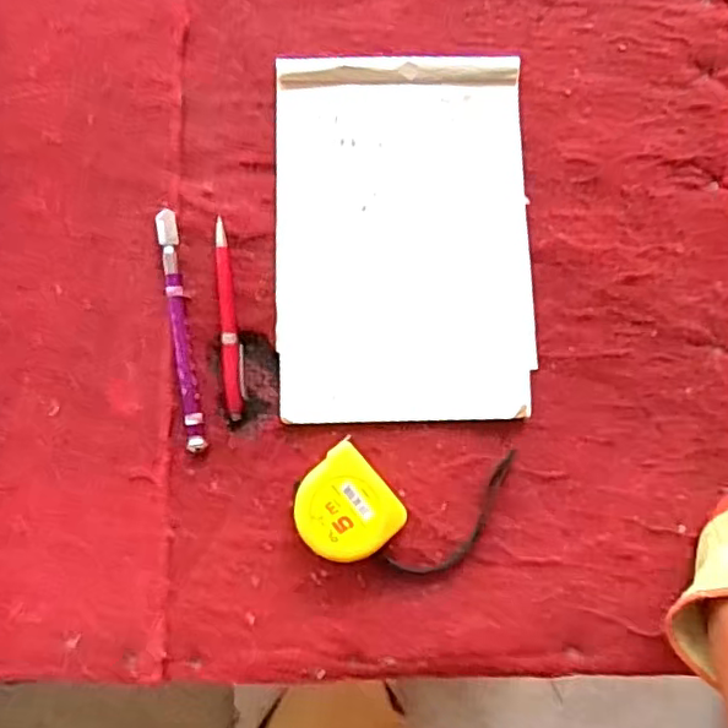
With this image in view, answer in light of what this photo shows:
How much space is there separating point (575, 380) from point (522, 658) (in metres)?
0.201

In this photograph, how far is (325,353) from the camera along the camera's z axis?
496mm

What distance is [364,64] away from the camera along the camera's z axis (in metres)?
0.509

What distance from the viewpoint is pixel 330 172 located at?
51.0cm

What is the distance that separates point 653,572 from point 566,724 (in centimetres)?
97.2

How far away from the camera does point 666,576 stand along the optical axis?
500 millimetres

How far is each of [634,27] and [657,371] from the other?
10.30 inches

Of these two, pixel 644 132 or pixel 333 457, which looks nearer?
pixel 333 457

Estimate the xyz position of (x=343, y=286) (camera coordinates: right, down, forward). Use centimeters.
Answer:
(-1.4, -5.6, 50.1)

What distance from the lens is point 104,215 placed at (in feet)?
1.634

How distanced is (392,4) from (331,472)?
0.348m

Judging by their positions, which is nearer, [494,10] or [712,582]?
[712,582]

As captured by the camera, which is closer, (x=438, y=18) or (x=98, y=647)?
(x=98, y=647)

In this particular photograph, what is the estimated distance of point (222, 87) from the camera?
0.512 m

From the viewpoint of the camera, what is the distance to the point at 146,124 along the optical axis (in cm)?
50.7

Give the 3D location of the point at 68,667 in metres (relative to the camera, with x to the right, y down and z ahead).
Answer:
(-0.200, 0.205, 0.475)

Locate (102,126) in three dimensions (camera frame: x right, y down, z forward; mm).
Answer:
(-188, -170, 504)

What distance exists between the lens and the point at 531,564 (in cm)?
49.6

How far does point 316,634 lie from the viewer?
48.4 cm

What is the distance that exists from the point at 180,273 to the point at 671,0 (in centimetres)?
42.4

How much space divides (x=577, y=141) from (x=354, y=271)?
0.195 metres
